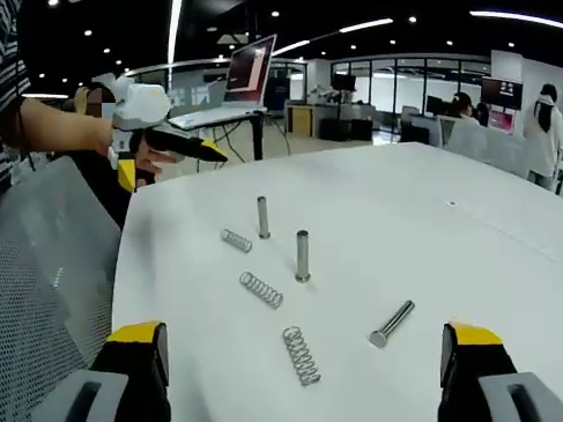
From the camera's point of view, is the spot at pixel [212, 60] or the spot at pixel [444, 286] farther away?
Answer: As for the spot at pixel [444, 286] and the spot at pixel [212, 60], the farther away is the spot at pixel [212, 60].
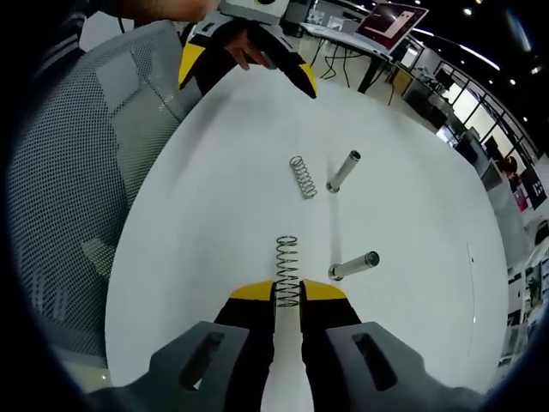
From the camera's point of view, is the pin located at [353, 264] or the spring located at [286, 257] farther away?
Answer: As for the spring located at [286, 257] and the pin located at [353, 264], the farther away is the spring.
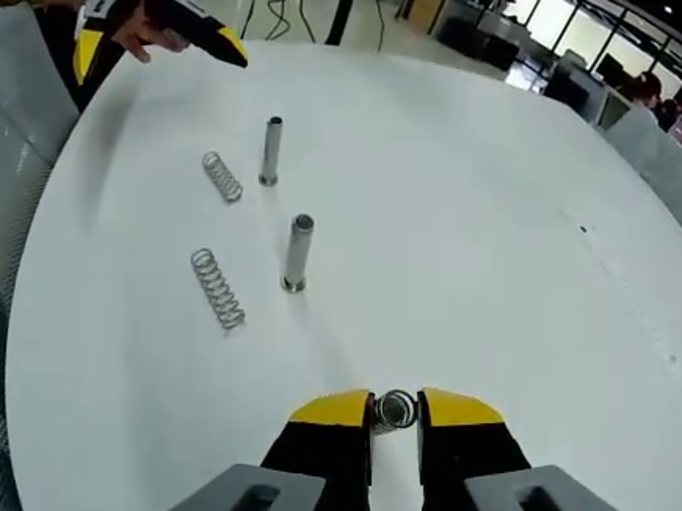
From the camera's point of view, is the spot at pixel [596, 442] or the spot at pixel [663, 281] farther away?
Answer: As for the spot at pixel [663, 281] and the spot at pixel [596, 442], the farther away is the spot at pixel [663, 281].
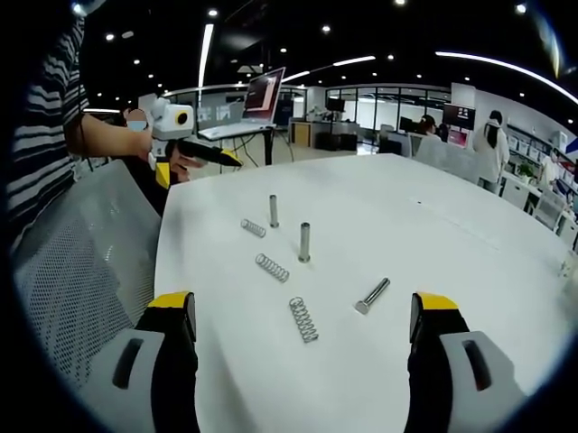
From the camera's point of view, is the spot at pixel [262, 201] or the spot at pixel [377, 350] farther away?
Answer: As for the spot at pixel [377, 350] and the spot at pixel [262, 201], the farther away is the spot at pixel [262, 201].
